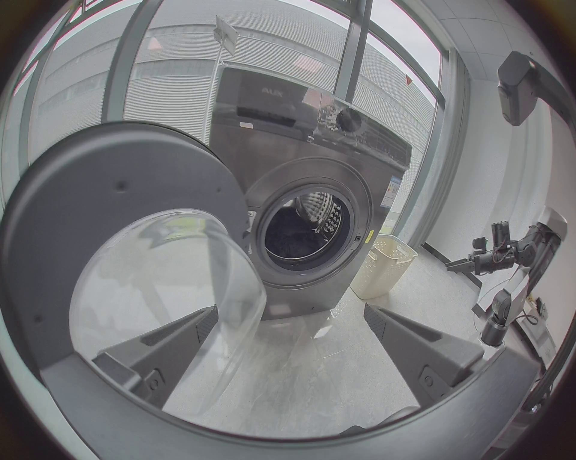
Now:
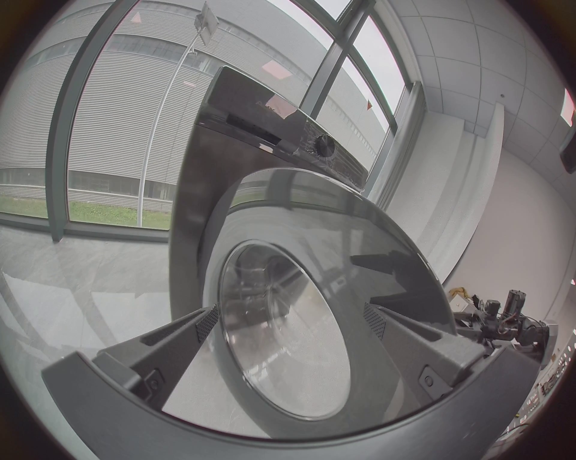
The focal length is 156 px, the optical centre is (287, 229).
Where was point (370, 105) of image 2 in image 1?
[410, 80]
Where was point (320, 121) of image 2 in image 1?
[357, 103]
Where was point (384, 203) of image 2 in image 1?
[445, 187]
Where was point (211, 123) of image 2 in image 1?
[225, 119]
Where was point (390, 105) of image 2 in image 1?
[432, 77]
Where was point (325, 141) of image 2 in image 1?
[348, 114]
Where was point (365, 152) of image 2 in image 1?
[416, 132]
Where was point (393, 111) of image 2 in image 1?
[437, 84]
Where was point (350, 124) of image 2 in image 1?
[392, 103]
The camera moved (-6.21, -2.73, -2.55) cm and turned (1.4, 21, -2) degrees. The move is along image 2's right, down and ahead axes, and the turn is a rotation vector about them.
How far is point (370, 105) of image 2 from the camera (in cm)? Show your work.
Match in image 1: (410, 80)
Lens distortion: too large to triangulate
Depth by eye ≈ 131.6 cm
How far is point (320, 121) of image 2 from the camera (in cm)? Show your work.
Match in image 1: (357, 103)
Lens distortion: too large to triangulate
Depth by eye ≈ 111.0 cm
